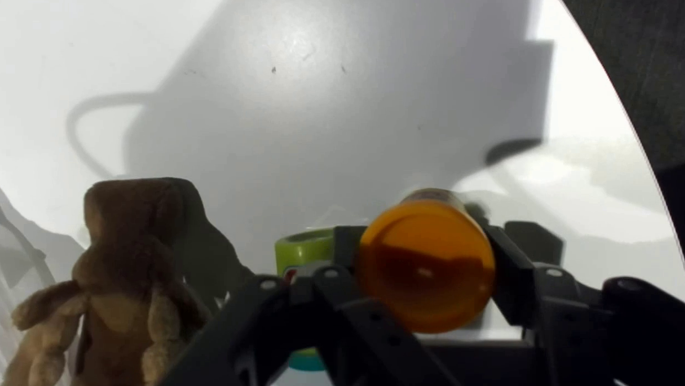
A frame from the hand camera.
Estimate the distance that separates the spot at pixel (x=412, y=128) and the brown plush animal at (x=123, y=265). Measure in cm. The brown plush animal at (x=123, y=265) lies at a distance from the spot at pixel (x=412, y=128) of about 15.3 cm.
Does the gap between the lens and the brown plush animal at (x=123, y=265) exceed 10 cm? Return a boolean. true
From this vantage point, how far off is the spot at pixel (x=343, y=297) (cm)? The picture puts the spot at pixel (x=343, y=297) at a depth of 11.1 cm.
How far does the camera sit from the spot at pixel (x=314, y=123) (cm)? The camera is separated from the spot at pixel (x=314, y=123) by 20.5 cm.
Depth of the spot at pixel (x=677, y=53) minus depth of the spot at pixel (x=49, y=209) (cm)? The depth gap between the spot at pixel (x=49, y=209) and the farther spot at pixel (x=677, y=53) is 54.6 cm.
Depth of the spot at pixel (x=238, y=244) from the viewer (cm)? The spot at pixel (x=238, y=244) appears at a camera distance of 23.6 cm.
